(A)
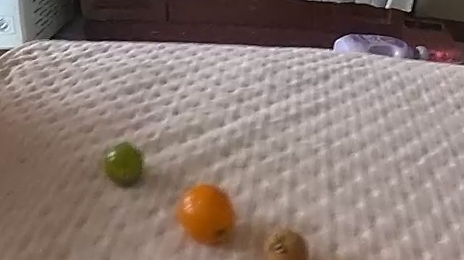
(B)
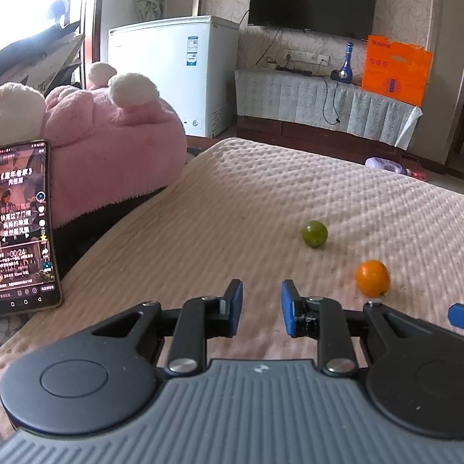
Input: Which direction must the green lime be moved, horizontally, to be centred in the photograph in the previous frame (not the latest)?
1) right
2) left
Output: 1)
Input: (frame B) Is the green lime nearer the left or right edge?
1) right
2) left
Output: 1)
